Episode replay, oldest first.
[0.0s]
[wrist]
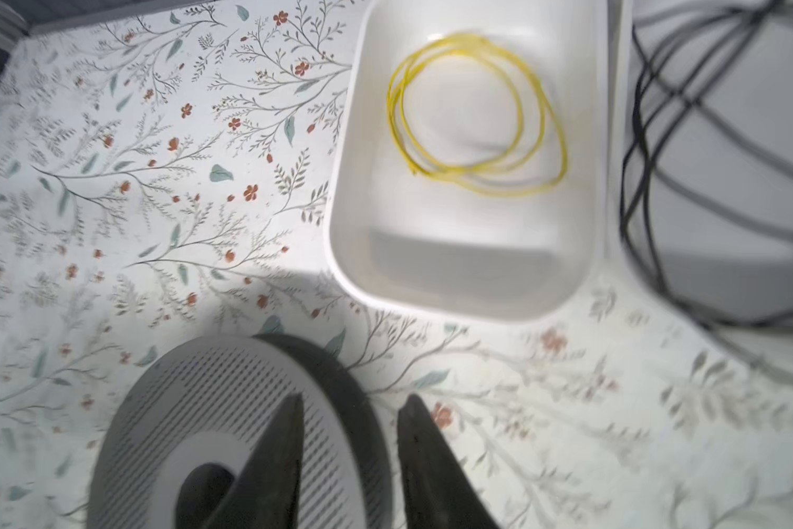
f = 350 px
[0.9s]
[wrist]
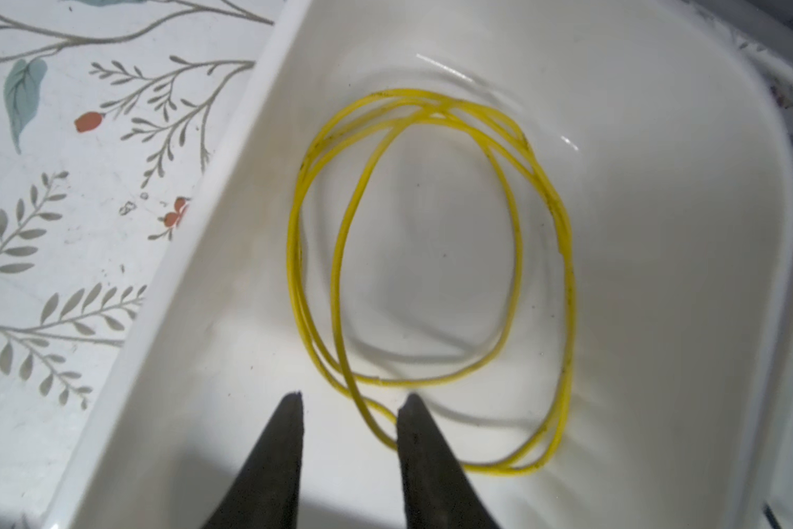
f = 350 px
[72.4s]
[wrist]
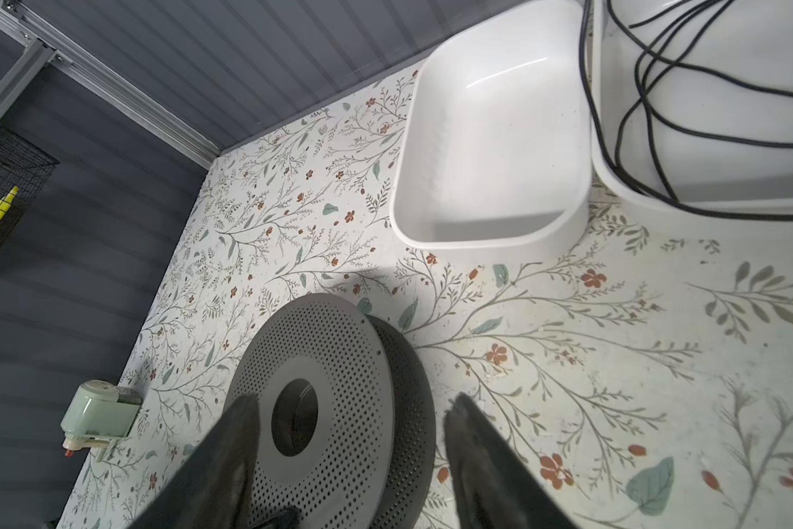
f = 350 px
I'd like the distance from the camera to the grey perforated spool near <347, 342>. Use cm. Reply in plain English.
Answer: Its depth is about 29.8 centimeters.
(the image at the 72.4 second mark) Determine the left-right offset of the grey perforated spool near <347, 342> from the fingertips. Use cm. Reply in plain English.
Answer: Should be 0.3 centimeters to the left.
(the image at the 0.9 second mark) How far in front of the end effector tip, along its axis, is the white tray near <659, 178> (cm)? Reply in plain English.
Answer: 6.8 centimeters from the fingertips.
